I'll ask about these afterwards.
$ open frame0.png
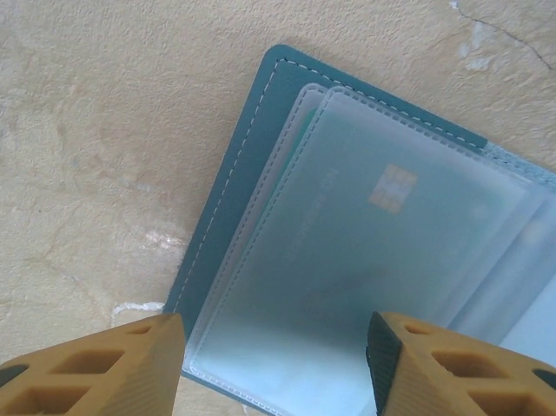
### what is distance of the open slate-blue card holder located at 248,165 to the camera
9.5 cm.

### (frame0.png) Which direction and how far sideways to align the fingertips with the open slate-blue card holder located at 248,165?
0.8 cm left.

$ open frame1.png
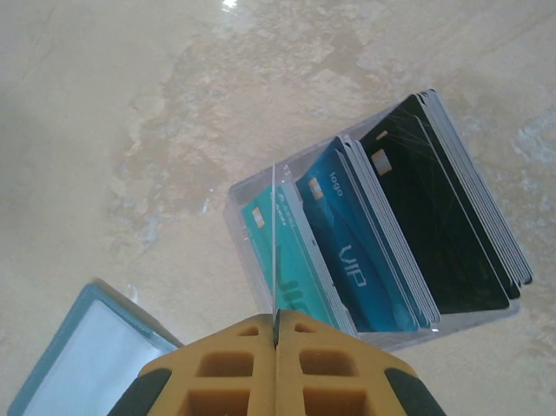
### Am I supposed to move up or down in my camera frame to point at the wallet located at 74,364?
Down.

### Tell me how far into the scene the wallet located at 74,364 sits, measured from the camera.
22.9 cm.

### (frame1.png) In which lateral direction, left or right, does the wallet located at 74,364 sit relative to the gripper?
Left.

